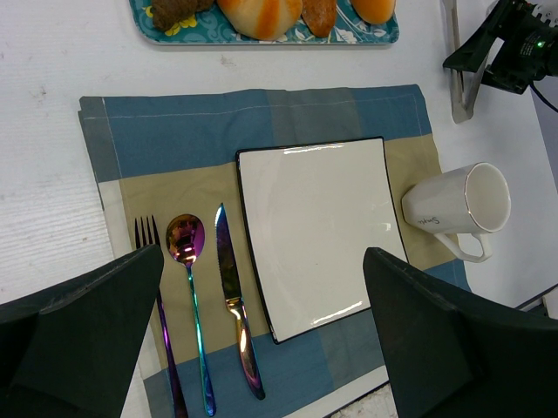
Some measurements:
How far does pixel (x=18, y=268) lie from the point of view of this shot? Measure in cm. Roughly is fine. Roughly 29 cm
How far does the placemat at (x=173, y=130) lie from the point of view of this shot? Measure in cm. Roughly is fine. Roughly 36 cm
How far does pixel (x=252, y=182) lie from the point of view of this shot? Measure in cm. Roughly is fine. Roughly 38 cm
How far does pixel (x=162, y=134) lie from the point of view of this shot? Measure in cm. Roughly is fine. Roughly 36 cm
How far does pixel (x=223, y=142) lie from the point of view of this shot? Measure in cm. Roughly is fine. Roughly 38 cm
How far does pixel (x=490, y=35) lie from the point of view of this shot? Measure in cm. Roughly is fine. Roughly 48 cm
